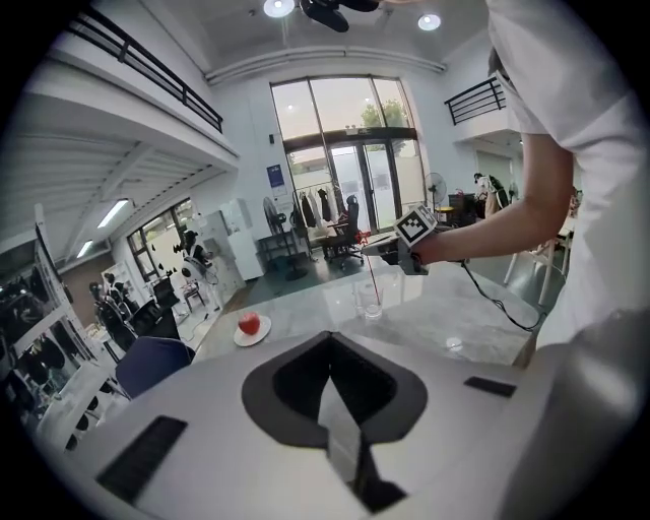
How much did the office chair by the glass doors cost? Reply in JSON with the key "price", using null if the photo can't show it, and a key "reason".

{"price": null, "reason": "The photo doesn't show what the chair cost."}

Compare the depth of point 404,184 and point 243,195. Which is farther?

point 404,184

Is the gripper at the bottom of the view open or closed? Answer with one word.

Open

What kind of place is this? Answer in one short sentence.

It is a large indoor workspace with high ceilings and tall glass doors.

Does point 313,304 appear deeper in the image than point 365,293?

yes

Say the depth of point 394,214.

approx. 3.83 m

